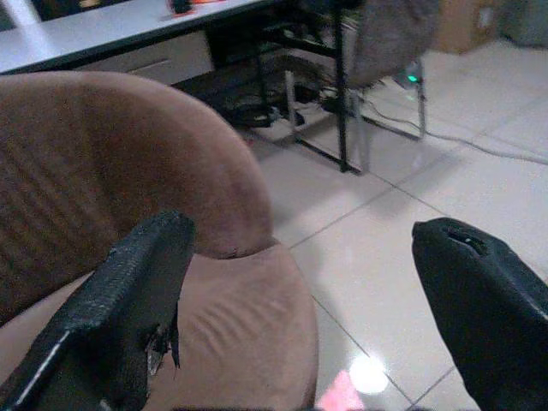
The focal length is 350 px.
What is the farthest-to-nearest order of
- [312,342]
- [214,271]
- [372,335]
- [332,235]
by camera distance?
[332,235], [372,335], [214,271], [312,342]

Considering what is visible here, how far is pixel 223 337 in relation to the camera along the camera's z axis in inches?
20.81

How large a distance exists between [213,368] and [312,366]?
0.143 m

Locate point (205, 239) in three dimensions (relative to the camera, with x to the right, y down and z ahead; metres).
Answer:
(-0.132, 0.062, 0.642)

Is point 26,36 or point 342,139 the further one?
point 342,139

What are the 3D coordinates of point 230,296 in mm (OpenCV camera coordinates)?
(-79, 154, 589)

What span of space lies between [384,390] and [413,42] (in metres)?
1.036

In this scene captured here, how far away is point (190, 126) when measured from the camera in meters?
0.589

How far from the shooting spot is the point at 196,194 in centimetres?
60.4

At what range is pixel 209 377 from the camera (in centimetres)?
48.5

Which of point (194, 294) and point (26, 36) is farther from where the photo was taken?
point (26, 36)

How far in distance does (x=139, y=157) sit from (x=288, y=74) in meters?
0.990

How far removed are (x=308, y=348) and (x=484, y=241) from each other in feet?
1.608

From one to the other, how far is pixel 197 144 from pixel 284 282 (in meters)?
0.280

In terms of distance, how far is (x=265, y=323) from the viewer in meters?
0.547

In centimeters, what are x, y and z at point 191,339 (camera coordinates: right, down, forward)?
(-13.1, 20.4, 53.1)

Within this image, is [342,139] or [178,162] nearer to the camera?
[178,162]

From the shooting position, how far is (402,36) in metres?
1.100

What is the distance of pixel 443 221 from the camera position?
0.312ft

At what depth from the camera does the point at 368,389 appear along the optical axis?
0.794m

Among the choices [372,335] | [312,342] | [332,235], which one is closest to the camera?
[312,342]

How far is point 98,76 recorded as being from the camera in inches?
25.21

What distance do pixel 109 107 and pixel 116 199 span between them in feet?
0.539
